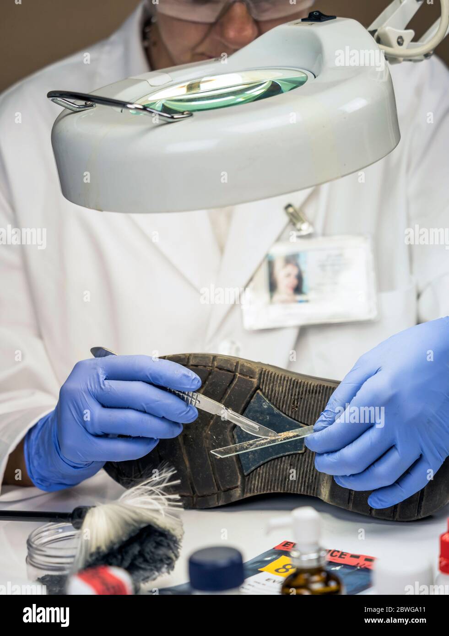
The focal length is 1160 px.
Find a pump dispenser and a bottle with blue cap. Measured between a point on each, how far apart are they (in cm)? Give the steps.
Pump dispenser: pixel (307, 556), depth ≈ 67.1 cm
Bottle with blue cap: pixel (216, 571), depth ≈ 71.6 cm
Difference across the image ≈ 5.6 cm
Depth difference = 71.6 - 67.1 = 4.5 cm
Total distance = sqrt(difference across the image^2 + depth difference^2) = sqrt(5.6^2 + 4.5^2) = 7.2 cm
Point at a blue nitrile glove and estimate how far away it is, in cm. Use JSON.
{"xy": [107, 417], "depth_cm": 86.7}
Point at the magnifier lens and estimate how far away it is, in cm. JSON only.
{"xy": [225, 90], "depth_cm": 69.0}
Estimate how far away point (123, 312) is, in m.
1.060
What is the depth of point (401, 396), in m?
0.830
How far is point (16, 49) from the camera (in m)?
1.097
